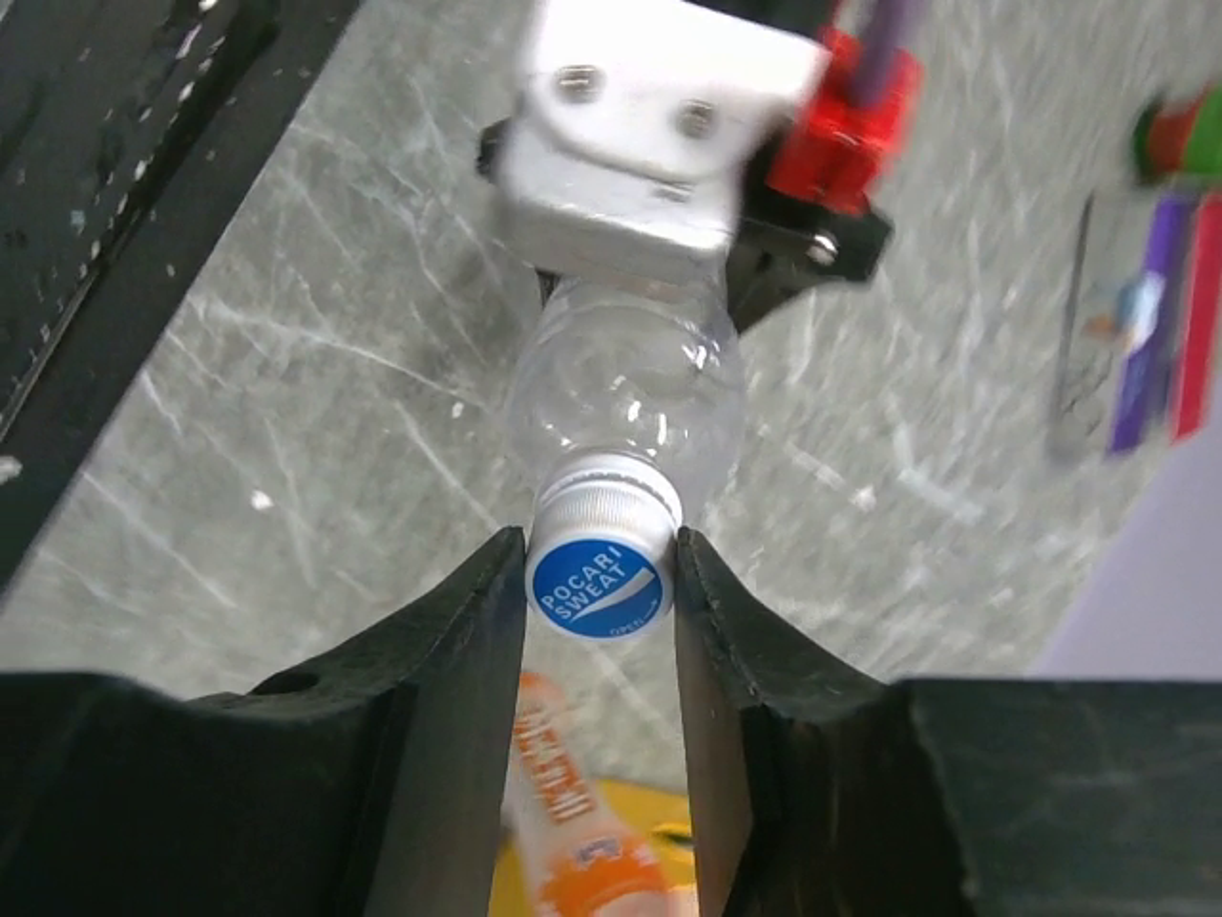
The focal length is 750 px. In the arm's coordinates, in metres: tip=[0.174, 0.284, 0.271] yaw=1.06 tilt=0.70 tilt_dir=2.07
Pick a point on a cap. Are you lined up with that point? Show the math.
Cap: at (608, 514)
Where the gripper would land if lowered vertically: (598, 547)
Gap right in the image ~ 0.000 m
Gap up in the image ~ 0.009 m
Image right, in the arm's axes = (cos(yaw), sin(yaw)) = (cos(1.06), sin(1.06)) = (0.489, 0.872)
Image up, in the arm's axes = (-sin(yaw), cos(yaw)) = (-0.872, 0.489)
Move = gap right * image right + gap up * image up = 0.000 * (0.489, 0.872) + 0.009 * (-0.872, 0.489) = (-0.008, 0.004) m
Goal = tip + move = (0.174, 0.284) + (-0.008, 0.004) = (0.166, 0.288) m
Distance to move = sqrt((-0.008)**2 + 0.004**2) = 0.009 m
Lined up (within 0.02 m)? 0.009 < 0.02, so yes
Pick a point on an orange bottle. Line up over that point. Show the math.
Orange bottle: at (587, 868)
Where the gripper would land if lowered vertically: (598, 547)
Gap right in the image ~ 0.035 m
Gap up in the image ~ -0.196 m
Image right, in the arm's axes = (cos(yaw), sin(yaw)) = (cos(1.06), sin(1.06)) = (0.489, 0.872)
Image up, in the arm's axes = (-sin(yaw), cos(yaw)) = (-0.872, 0.489)
Move = gap right * image right + gap up * image up = 0.035 * (0.489, 0.872) + (-0.196) * (-0.872, 0.489) = (0.188, -0.065) m
Goal = tip + move = (0.174, 0.284) + (0.188, -0.065) = (0.362, 0.219) m
Distance to move = sqrt(0.188**2 + (-0.065)**2) = 0.199 m
Lined up to begin with (within 0.02 m)? 0.199 >= 0.02, so no
